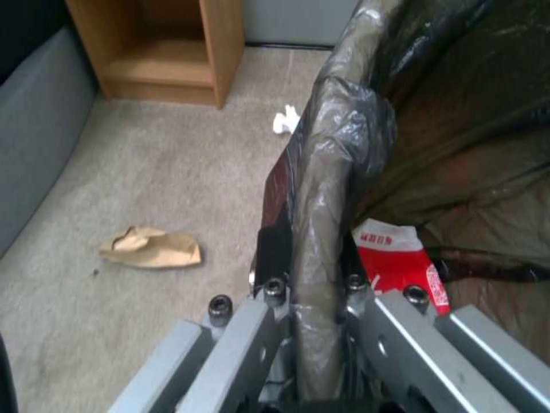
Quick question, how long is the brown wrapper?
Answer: 22 centimeters
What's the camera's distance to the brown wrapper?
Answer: 60 centimeters
